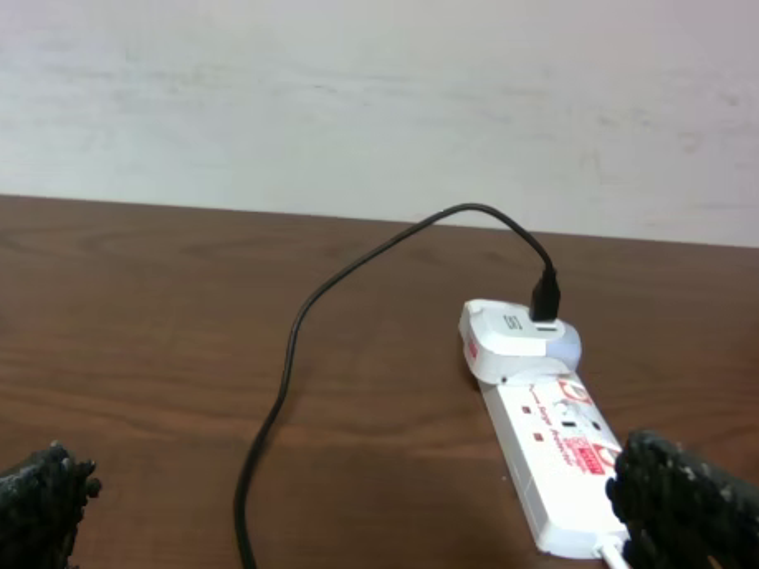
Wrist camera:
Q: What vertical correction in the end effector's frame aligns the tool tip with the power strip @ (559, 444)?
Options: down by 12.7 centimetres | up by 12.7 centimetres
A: down by 12.7 centimetres
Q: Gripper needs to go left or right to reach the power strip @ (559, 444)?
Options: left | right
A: right
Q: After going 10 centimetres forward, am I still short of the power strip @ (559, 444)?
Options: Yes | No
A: Yes
